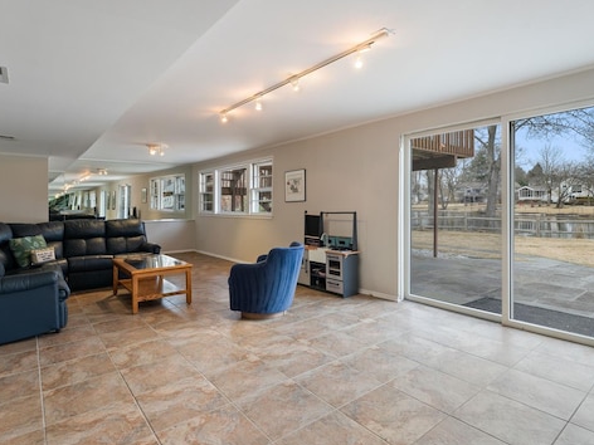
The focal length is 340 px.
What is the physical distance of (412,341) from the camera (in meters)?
3.14

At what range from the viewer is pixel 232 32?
7.34ft

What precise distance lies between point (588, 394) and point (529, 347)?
0.74 metres

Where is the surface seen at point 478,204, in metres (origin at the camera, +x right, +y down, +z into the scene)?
(2.05, -0.21, 3.76)

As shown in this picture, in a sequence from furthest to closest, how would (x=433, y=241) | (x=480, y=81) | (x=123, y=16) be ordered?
(x=433, y=241)
(x=480, y=81)
(x=123, y=16)

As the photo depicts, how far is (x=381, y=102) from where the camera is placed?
379 cm

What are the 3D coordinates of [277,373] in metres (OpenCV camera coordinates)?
(-0.14, 1.13, 2.56)

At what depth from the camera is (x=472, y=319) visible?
3.69 metres

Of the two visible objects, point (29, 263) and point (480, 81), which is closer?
point (480, 81)

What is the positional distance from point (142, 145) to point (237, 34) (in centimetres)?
470

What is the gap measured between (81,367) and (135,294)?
1.35 metres

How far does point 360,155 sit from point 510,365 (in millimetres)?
3085

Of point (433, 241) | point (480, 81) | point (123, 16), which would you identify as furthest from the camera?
point (433, 241)

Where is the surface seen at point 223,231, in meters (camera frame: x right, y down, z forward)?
(-1.71, 0.22, 8.04)

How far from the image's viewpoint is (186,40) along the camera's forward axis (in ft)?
6.52

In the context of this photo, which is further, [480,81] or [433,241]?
[433,241]

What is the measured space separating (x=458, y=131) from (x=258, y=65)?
2480 mm

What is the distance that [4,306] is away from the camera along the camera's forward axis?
3168 mm

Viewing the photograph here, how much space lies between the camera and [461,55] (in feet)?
8.53

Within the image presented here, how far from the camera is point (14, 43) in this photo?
2.06 m

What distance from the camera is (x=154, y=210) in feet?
38.2

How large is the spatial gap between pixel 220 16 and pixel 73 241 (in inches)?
204

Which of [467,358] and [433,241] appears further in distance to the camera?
[433,241]
